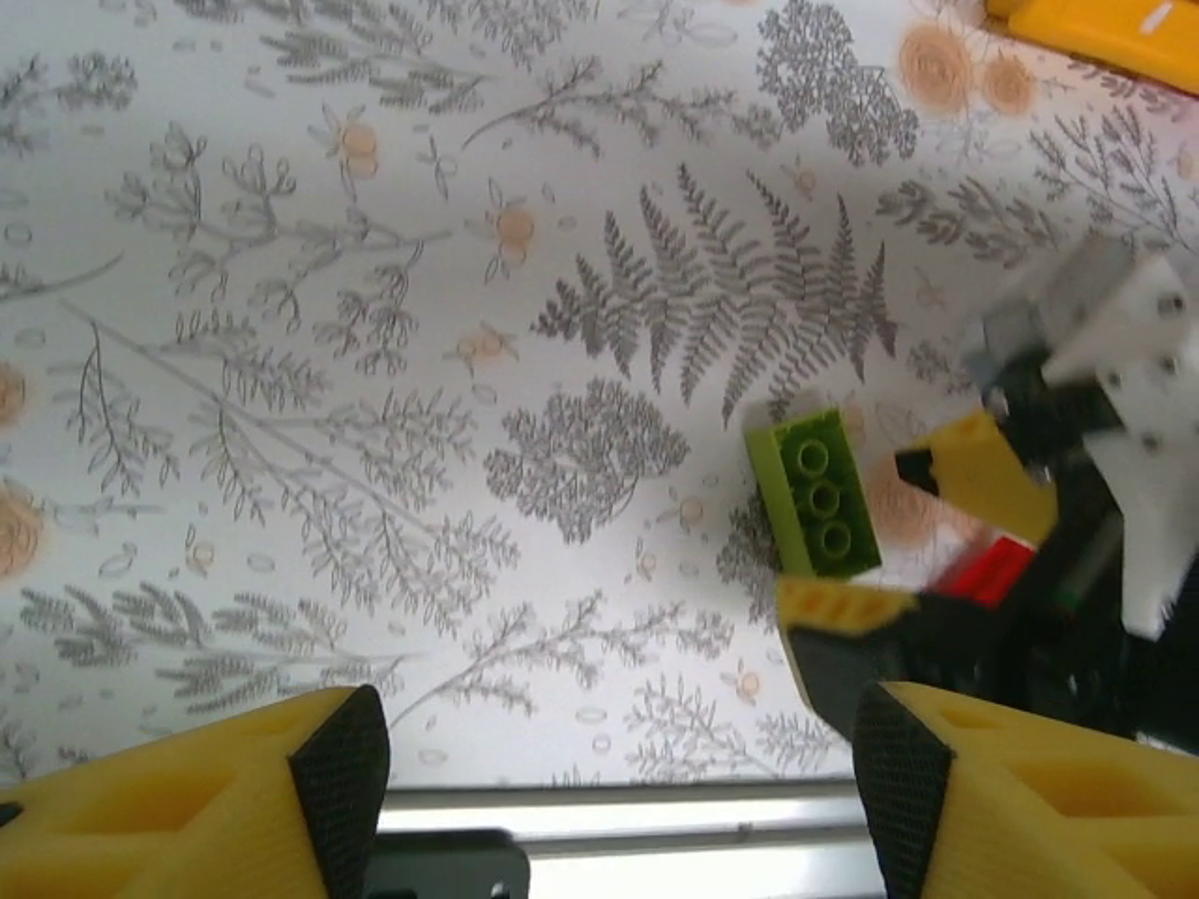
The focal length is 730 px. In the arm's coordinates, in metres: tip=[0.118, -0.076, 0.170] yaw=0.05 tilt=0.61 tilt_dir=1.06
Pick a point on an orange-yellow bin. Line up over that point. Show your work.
Orange-yellow bin: at (1106, 29)
Spot straight below the gripper: (450, 578)
Gap right in the image ≈ 0.276 m
Gap up in the image ≈ 0.224 m
Image right, in the arm's axes = (cos(yaw), sin(yaw)) = (cos(0.05), sin(0.05)) = (0.999, 0.050)
Image up, in the arm's axes = (-sin(yaw), cos(yaw)) = (-0.050, 0.999)
Move = gap right * image right + gap up * image up = 0.276 * (0.999, 0.050) + 0.224 * (-0.050, 0.999) = (0.265, 0.238) m
Target = tip + move = (0.118, -0.076) + (0.265, 0.238) = (0.383, 0.162) m
Length of the move = sqrt(0.265^2 + 0.238^2) = 0.356 m
Lined up already (within 0.02 m)? 0.356 >= 0.02, so no
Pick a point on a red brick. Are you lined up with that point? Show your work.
Red brick: at (990, 562)
Spot straight below the gripper: (450, 578)
Gap right in the image ≈ 0.222 m
Gap up in the image ≈ -0.005 m (as if seen from straight overhead; perspective puts the point's pixel above the landing spot)
Image right, in the arm's axes = (cos(yaw), sin(yaw)) = (cos(0.05), sin(0.05)) = (0.999, 0.050)
Image up, in the arm's axes = (-sin(yaw), cos(yaw)) = (-0.050, 0.999)
Move = gap right * image right + gap up * image up = 0.222 * (0.999, 0.050) + (-0.005) * (-0.050, 0.999) = (0.222, 0.006) m
Target = tip + move = (0.118, -0.076) + (0.222, 0.006) = (0.340, -0.070) m
Length of the move = sqrt(0.222^2 + 0.006^2) = 0.222 m
Lined up (within 0.02 m)? 0.222 >= 0.02, so no
